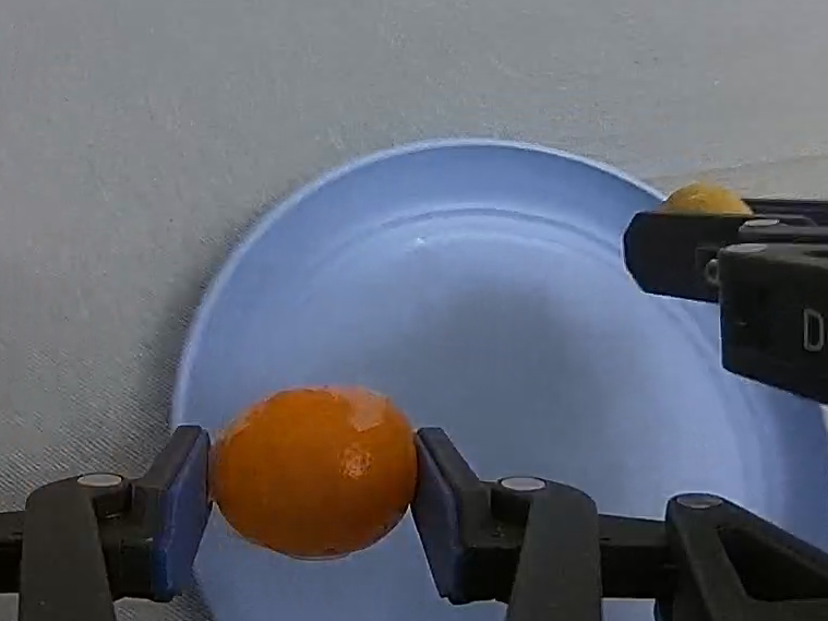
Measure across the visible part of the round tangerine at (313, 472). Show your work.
Real size ≈ 3.0 cm
Edges: (313, 387), (313, 558)
Size in the image = 558 - 387 = 171 px
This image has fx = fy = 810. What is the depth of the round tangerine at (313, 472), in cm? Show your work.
Depth = focal length × real size / size in the image = 810 × 3.0 / 171 = 14.2 cm
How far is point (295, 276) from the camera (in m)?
0.24
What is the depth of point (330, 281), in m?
0.24
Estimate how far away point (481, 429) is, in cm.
23.0
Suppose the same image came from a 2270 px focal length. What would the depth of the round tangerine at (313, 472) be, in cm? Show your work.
Depth = focal length × real size / size in the image = 2270 × 3.0 / 171 = 39.8 cm
